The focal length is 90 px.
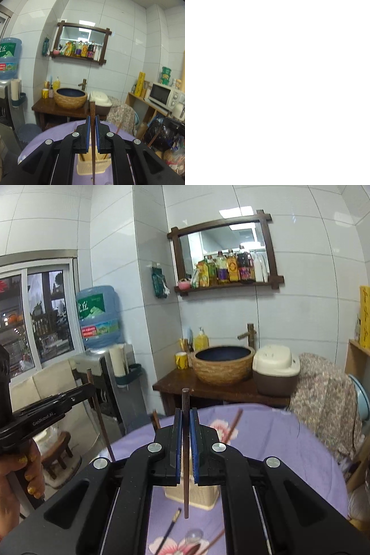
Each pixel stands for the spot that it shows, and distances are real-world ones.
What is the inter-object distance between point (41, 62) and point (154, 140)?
4.830 feet

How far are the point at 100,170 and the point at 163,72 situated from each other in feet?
3.935

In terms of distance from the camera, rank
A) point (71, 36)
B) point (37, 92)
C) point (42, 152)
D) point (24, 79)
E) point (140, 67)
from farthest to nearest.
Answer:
point (140, 67) → point (71, 36) → point (37, 92) → point (24, 79) → point (42, 152)

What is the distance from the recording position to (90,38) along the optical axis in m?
1.060

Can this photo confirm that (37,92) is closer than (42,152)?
No

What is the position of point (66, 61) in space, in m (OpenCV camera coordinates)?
(-0.349, -0.411, 1.095)

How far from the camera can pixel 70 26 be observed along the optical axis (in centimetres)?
92.3

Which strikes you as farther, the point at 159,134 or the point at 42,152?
the point at 159,134

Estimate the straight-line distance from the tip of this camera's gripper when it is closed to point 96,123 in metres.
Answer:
0.032

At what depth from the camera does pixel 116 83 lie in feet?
4.244

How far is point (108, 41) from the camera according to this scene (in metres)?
1.096

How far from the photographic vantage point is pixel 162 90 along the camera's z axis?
799 mm

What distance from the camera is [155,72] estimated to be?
1.013 metres

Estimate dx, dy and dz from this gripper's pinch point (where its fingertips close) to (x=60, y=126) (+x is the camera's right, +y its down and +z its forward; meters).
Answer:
(-0.230, 0.201, 0.440)

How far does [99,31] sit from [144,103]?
1.249m

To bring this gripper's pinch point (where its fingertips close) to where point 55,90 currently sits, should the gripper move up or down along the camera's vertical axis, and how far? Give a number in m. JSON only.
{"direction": "up", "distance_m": 0.061}

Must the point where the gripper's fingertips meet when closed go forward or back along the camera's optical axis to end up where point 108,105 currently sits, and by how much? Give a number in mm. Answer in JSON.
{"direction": "forward", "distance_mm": 686}

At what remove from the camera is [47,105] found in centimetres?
83.3

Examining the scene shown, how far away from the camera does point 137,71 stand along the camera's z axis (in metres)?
1.295

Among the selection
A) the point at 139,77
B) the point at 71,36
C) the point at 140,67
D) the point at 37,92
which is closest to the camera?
the point at 37,92

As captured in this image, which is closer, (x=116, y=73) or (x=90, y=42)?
(x=90, y=42)

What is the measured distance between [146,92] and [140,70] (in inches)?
17.51

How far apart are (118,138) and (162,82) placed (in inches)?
46.02

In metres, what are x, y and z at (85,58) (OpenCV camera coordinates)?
(-0.088, -0.425, 1.037)

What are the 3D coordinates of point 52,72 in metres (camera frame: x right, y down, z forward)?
(-0.547, -0.285, 1.097)

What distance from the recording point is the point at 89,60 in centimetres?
105.6

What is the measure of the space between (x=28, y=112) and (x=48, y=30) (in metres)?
0.966
